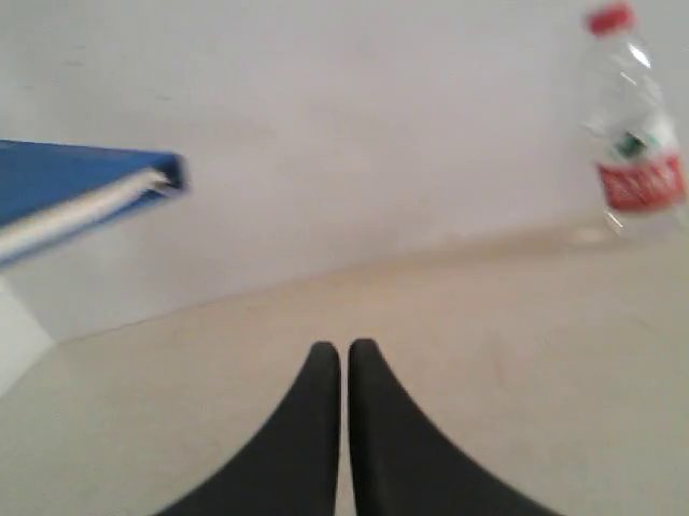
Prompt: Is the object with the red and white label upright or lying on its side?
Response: It is standing upright.

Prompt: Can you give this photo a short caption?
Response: Gripper view of a bottle and a blue object

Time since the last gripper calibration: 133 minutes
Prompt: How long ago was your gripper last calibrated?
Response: 133 minutes ago

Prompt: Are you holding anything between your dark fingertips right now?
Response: No, there is nothing between them.

Prompt: What distance is the bottle at (635,129) from the camera at? (in inches) Roughly is fine.
Response: 17

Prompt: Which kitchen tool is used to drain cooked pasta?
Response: A colander

